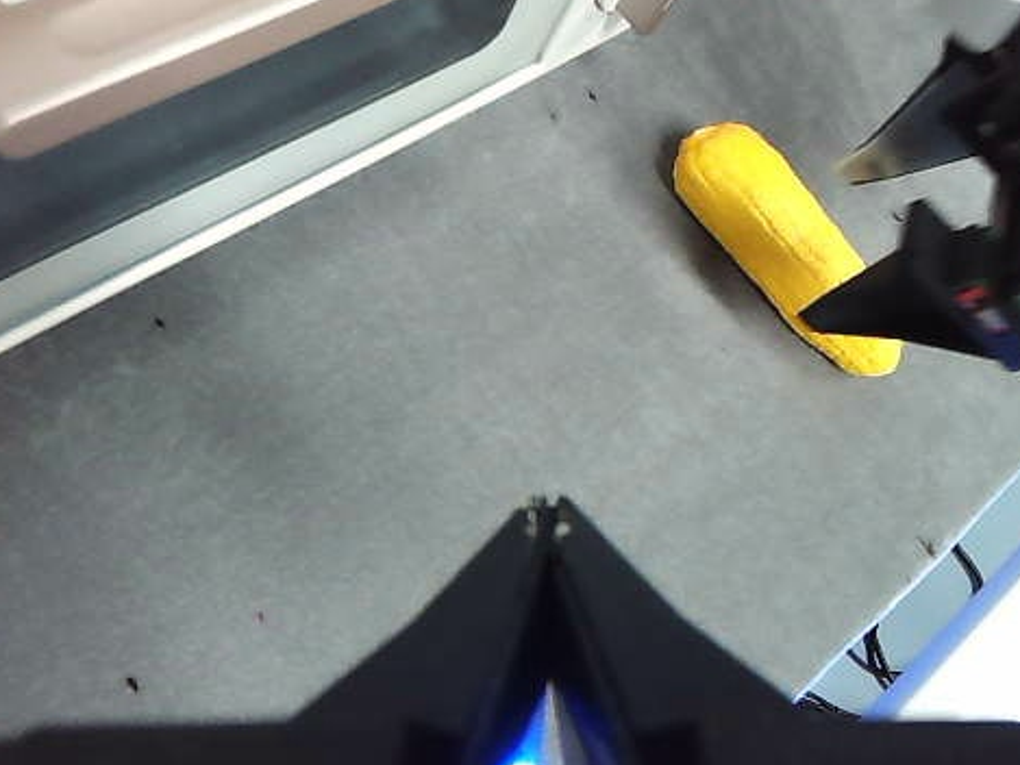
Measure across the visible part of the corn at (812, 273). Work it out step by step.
Actual span ≈ 13.9 cm
Edges: (691, 131), (895, 370)
Span in the image = √((895 - 691)² + (370 - 131)²) = 314 px
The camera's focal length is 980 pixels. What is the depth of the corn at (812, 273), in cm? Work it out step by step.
Depth = focal length · actual span / span in the image = 980 · 13.9 / 314 = 43.4 cm
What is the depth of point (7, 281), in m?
0.283
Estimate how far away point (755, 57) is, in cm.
50.1
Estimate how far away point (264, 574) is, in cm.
34.1
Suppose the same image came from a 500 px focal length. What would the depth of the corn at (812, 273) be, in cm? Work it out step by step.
Depth = focal length · actual span / span in the image = 500 · 13.9 / 314 = 22.1 cm
